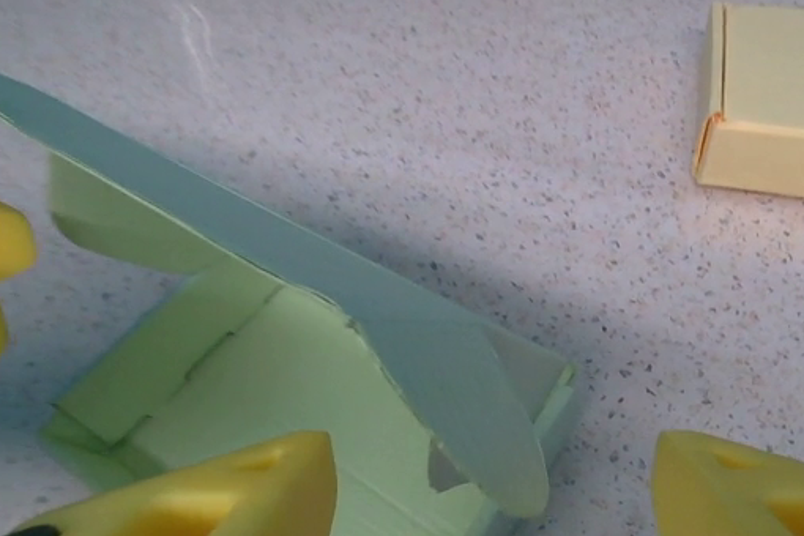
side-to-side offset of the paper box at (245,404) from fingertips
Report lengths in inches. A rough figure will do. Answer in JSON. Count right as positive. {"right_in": -4}
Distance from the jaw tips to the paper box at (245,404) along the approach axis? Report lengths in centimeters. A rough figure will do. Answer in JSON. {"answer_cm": 12}
